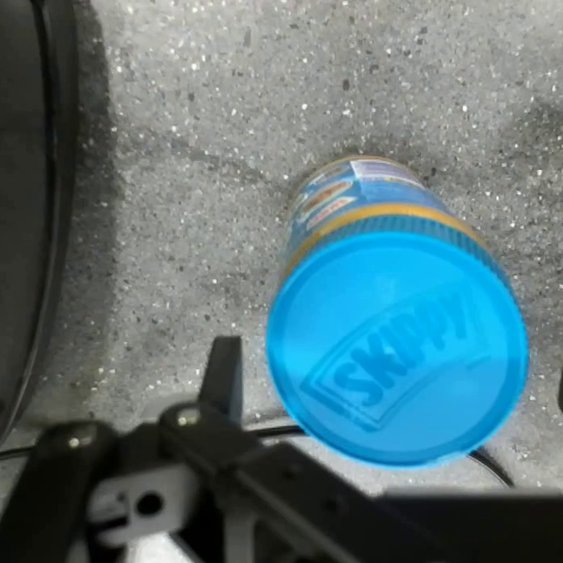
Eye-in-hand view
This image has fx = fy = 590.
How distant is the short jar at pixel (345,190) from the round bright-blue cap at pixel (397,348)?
7.0 cm
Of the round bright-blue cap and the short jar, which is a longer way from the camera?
the short jar
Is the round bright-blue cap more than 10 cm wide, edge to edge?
no
